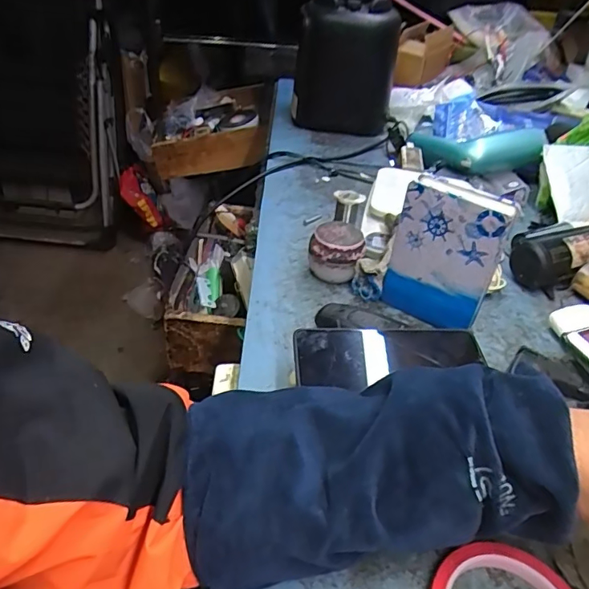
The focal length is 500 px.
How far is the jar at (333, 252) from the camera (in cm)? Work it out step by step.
Edges: (336, 221), (336, 284)
Actual size ≈ 7.2 cm
Apparent size = 284 - 221 = 63 px
Depth = focal length · actual size / apparent size = 500 · 7.2 / 63 = 57.1 cm
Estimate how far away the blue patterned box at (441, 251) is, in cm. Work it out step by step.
Edges: (466, 187), (418, 319)
Actual size ≈ 13.8 cm
Apparent size = √((466 - 418)² + (319 - 187)²) = 140 px
Depth = focal length · actual size / apparent size = 500 · 13.8 / 140 = 49.3 cm
